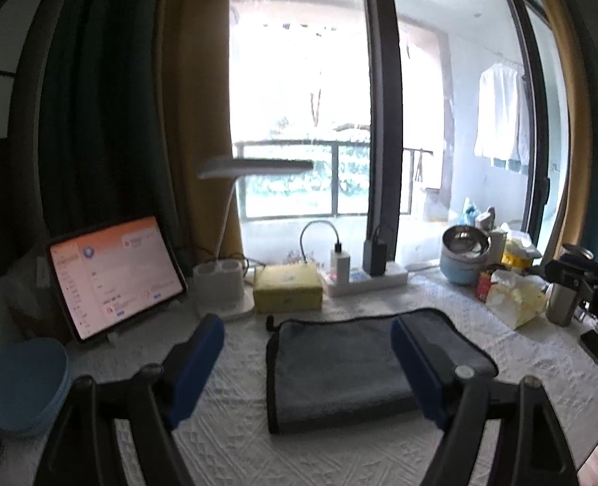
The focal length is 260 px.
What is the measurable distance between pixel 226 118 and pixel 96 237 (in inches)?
12.78

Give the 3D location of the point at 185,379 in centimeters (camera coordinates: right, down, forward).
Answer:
(-3.7, 4.4, 7.1)

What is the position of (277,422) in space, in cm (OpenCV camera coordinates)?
(-2.3, 18.8, 22.5)

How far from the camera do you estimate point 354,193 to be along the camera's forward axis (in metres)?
0.726

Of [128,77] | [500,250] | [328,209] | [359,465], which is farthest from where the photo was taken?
[328,209]

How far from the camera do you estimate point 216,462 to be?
0.178 m

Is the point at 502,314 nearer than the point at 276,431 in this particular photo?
No

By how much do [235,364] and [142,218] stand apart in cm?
32.7

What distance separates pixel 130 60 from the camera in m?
0.312

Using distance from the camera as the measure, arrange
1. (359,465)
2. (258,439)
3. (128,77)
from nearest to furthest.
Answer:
1. (359,465)
2. (258,439)
3. (128,77)

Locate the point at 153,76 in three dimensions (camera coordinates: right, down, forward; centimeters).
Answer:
(-26.7, -30.8, 34.9)

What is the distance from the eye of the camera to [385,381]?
10.87 inches

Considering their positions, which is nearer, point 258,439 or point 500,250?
point 258,439

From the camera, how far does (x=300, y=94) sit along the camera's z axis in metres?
0.596

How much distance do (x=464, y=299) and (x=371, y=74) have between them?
620 mm

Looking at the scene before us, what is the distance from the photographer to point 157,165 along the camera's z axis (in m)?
0.423

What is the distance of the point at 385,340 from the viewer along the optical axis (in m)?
0.360

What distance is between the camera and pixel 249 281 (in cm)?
55.2

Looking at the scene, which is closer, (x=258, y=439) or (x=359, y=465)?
(x=359, y=465)

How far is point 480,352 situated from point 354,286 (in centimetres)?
28.3

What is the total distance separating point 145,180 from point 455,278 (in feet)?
2.216

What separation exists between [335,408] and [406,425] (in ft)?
0.276

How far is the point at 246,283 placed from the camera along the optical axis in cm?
54.9
